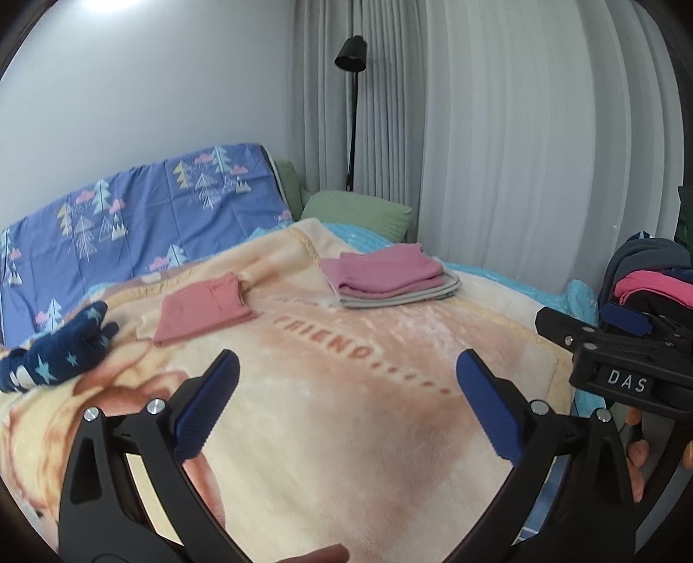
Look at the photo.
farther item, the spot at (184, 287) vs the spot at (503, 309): The spot at (184, 287)
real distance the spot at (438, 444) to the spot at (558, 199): 32.2 in
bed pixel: (347, 412)
